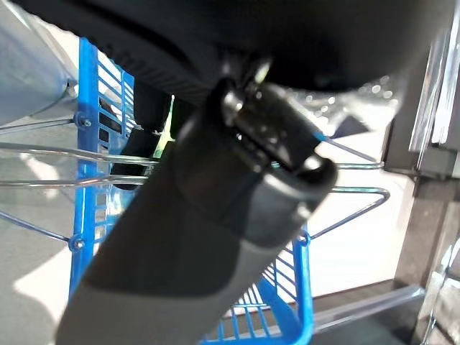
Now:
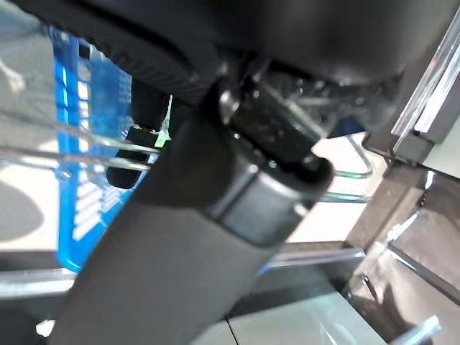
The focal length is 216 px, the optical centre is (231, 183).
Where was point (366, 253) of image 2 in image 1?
[425, 289]
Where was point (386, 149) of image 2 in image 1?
[409, 167]
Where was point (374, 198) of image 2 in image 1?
[412, 222]
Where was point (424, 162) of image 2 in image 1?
[453, 173]
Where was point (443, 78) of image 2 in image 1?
[444, 88]
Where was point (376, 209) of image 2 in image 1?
[419, 234]
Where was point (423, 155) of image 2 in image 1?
[450, 166]
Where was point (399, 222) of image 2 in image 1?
[450, 244]
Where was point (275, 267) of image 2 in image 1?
[326, 329]
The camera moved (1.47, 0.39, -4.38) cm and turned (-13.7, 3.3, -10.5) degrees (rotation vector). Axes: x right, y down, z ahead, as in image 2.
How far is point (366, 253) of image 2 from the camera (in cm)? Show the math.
Match in image 1: (425, 289)
Lens distortion: small
Corrected for the turn = (425, 289) rotated by (13.7, -3.3, 10.5) degrees = (372, 255)
Parallax in x = 372 - 366 = 6 px, too small to triangulate
Estimated depth ≈ 120.3 cm
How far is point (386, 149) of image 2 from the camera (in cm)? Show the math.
Match in image 1: (409, 167)
Lens distortion: small
Corrected for the turn = (409, 167) rotated by (13.7, -3.3, 10.5) degrees = (398, 147)
Parallax in x = 398 - 386 = 12 px
Pixels from centre = 398 - 231 = 167 px
Depth = (focal length × move right - pixels from centre × move ahead) / parallax = (216 × 1.47 - 167 × (-4.38)) / 12 = (317.52 - (-731.46)) / 12 = 1048.98 / 12 = 87.4 cm
